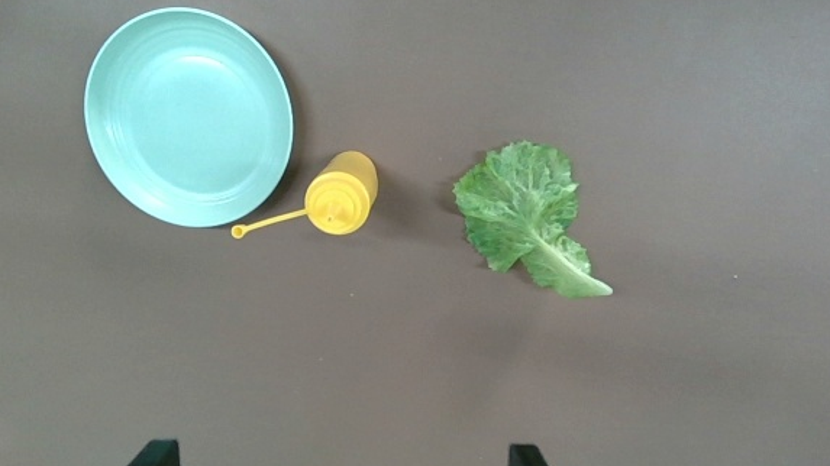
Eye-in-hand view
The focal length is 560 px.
Give a pixel on a crinkled green lettuce leaf, and its distance along the optical axis in centimetres. (520, 213), 52.4 centimeters
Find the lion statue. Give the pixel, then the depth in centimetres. no lion statue in this image
At which pixel can you see a yellow squeeze bottle, and how far away, in centimetres? (341, 193), 40.2 centimeters
